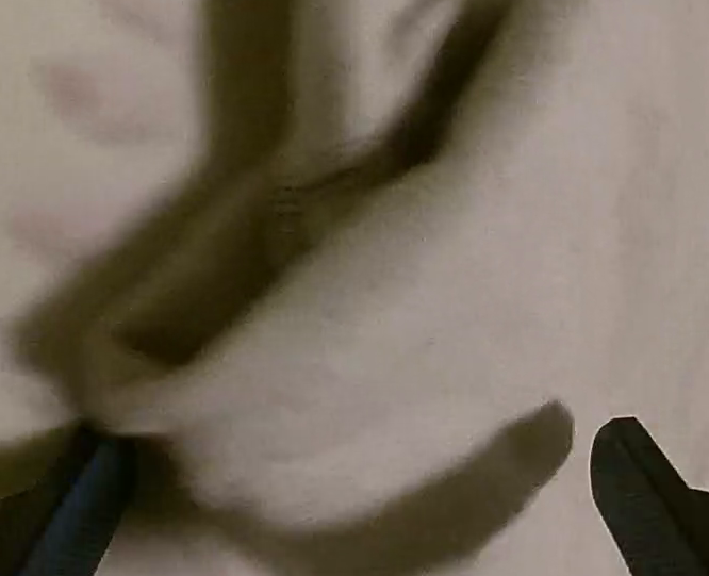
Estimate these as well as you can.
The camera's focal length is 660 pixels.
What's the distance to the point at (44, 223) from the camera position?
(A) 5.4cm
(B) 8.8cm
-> B
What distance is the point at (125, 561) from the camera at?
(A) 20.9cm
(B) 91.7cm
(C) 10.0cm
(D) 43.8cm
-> C
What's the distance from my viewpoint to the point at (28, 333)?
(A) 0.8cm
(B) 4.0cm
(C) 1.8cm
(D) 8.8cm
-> D
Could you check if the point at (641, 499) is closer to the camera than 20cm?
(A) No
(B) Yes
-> B
